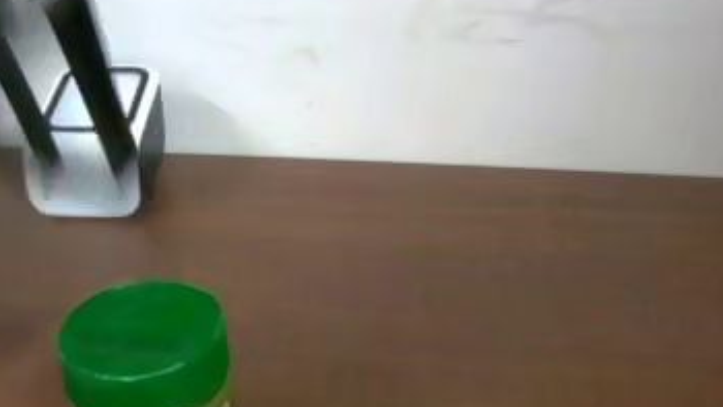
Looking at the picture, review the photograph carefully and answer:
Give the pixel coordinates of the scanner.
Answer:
(89, 149)

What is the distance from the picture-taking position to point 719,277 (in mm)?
470

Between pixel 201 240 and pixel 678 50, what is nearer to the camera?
pixel 201 240

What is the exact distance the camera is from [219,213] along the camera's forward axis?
21.00 inches

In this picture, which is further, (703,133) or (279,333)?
(703,133)

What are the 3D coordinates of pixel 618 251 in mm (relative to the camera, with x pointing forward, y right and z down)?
(501, 187, 35)

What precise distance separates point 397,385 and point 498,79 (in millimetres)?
330

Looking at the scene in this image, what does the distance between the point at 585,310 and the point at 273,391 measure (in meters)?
0.207

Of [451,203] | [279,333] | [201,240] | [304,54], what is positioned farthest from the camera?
[304,54]

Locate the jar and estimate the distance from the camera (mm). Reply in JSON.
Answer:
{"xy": [147, 401], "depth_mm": 239}

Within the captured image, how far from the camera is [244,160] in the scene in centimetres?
63.5

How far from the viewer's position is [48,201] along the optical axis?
0.510m

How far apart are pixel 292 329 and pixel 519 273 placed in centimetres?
16.6

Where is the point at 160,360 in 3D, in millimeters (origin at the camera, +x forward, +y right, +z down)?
(244, -75, 59)

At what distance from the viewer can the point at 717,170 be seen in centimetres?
62.4

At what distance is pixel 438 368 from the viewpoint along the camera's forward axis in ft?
1.228

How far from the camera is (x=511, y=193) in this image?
1.913 feet

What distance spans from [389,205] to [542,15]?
20.2 cm

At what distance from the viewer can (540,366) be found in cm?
37.8
